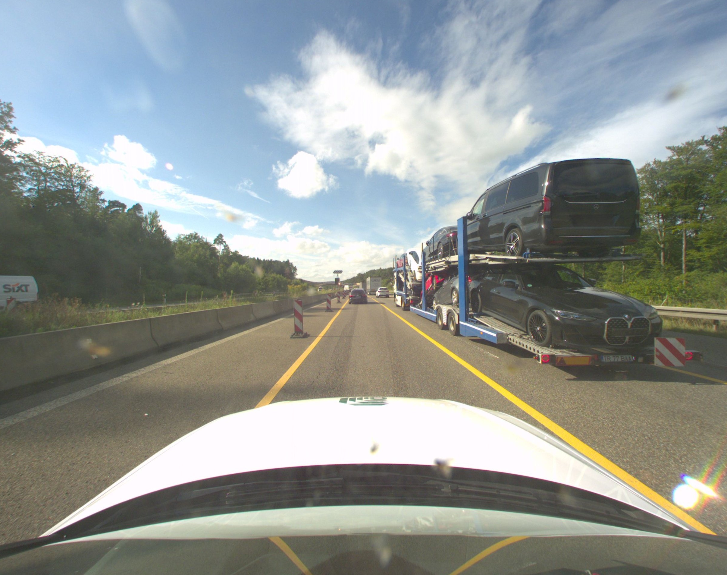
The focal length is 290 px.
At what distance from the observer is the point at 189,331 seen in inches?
359

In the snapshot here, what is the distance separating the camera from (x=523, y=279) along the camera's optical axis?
20.7 ft

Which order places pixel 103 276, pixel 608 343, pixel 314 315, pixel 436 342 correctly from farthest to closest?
pixel 103 276
pixel 314 315
pixel 436 342
pixel 608 343

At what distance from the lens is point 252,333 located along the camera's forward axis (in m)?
9.93

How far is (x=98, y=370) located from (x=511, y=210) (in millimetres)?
9191

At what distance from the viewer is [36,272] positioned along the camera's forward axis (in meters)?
24.5

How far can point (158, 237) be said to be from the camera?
210 feet

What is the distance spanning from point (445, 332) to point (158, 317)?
28.5 ft

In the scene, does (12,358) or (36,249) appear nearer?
(12,358)

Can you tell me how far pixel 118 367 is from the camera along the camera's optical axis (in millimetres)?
6281

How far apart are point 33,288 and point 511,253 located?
27482 mm

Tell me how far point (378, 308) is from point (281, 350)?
1526 cm

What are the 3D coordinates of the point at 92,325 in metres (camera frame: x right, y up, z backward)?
(-5.77, -0.80, -6.13)

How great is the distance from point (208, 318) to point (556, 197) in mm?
10685

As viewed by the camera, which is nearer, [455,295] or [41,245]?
[455,295]

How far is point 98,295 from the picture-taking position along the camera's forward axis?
99.1 ft

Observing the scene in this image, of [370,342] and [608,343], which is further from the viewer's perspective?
[370,342]

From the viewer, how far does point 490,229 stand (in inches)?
304

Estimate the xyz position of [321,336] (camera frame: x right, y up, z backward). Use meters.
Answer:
(-1.34, -1.55, -9.22)

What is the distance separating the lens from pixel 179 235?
74133 millimetres

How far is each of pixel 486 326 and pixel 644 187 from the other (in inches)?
150

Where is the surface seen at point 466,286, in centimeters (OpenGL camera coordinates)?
(283, 2, -808)

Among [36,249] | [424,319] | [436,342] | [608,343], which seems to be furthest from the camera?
[36,249]
